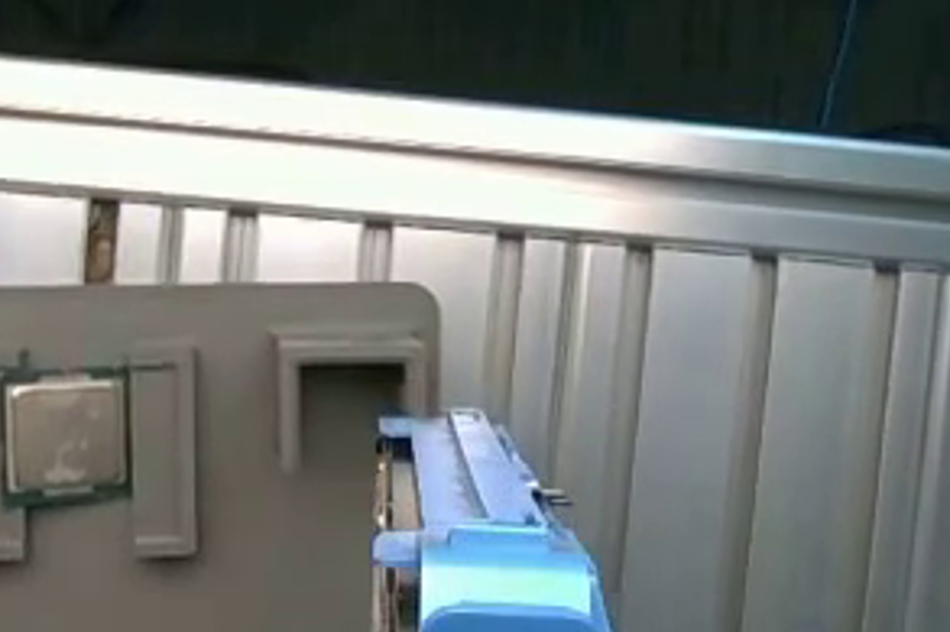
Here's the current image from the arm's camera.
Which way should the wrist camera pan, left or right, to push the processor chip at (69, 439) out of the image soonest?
right
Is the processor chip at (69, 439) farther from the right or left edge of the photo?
right
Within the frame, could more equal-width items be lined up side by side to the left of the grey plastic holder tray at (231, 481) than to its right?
no
